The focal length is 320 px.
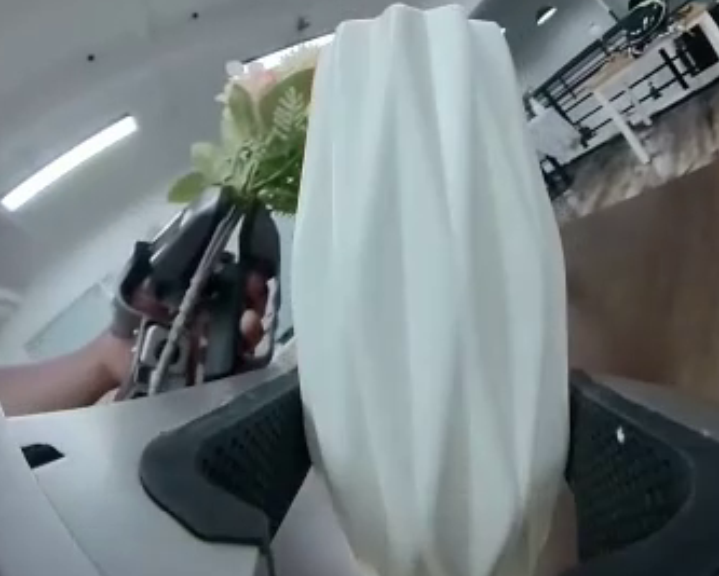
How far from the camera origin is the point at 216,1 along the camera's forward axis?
2251mm

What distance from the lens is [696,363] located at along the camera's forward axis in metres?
0.145

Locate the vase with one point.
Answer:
(432,333)

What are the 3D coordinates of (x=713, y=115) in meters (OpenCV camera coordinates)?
(2.280, -1.029, 1.149)

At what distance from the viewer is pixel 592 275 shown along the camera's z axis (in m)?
0.310

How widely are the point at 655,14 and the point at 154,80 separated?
4052 mm

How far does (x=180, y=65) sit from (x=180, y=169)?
116.6 centimetres

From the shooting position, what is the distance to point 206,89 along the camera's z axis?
3018mm

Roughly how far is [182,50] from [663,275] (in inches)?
146.43

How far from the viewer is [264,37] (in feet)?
9.583

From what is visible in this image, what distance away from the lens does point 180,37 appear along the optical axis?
2.368 meters

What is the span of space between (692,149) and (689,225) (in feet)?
6.638

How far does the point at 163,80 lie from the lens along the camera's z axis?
2.633 metres

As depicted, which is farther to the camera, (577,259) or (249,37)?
(249,37)

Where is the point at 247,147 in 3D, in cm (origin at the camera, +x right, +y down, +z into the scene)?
(-7.8, -9.0, 20.6)

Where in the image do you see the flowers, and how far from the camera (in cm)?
(258, 143), 20.2 cm

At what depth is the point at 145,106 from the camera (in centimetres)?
272.2
